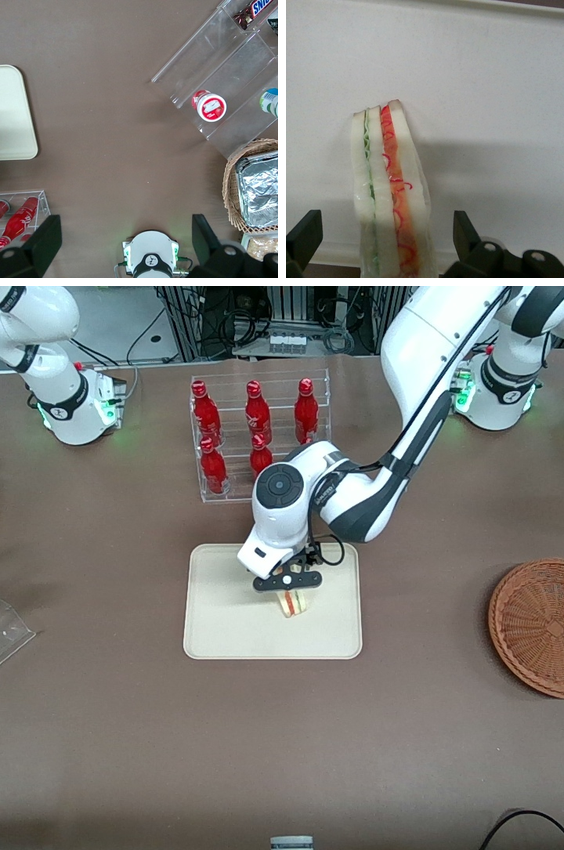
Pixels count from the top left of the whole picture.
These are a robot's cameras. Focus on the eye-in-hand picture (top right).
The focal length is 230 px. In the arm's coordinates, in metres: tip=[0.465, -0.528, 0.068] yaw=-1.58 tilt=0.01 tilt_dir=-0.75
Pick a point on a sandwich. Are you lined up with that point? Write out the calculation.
Sandwich: at (387, 191)
Where the gripper would land: (389, 213)
Gap right in the picture ≈ 0.000 m
Gap up in the picture ≈ 0.021 m
Picture right, in the arm's axes = (cos(yaw), sin(yaw)) = (cos(-1.58), sin(-1.58)) = (-0.009, -1.000)
Picture up, in the arm's axes = (-sin(yaw), cos(yaw)) = (1.000, -0.009)
Move = gap right × picture right + gap up × picture up = 0.000 × (-0.009, -1.000) + 0.021 × (1.000, -0.009) = (0.021, 0.000) m
Goal = tip + move = (0.465, -0.528) + (0.021, 0.000) = (0.486, -0.528) m
Length of the move = √(0.021² + 0.000²) = 0.021 m
Lined up (within 0.02 m)? 0.021 ≥ 0.02, so no
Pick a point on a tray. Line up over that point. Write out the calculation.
Tray: at (497, 87)
Where the gripper would land: (389, 213)
Gap right in the picture ≈ 0.100 m
Gap up in the picture ≈ 0.094 m
Picture right, in the arm's axes = (cos(yaw), sin(yaw)) = (cos(-1.58), sin(-1.58)) = (-0.009, -1.000)
Picture up, in the arm's axes = (-sin(yaw), cos(yaw)) = (1.000, -0.009)
Move = gap right × picture right + gap up × picture up = 0.100 × (-0.009, -1.000) + 0.094 × (1.000, -0.009) = (0.093, -0.101) m
Goal = tip + move = (0.465, -0.528) + (0.093, -0.101) = (0.558, -0.629) m
Length of the move = √(0.093² + (-0.101)²) = 0.137 m
Lined up to begin with (within 0.02 m)? 0.137 ≥ 0.02, so no
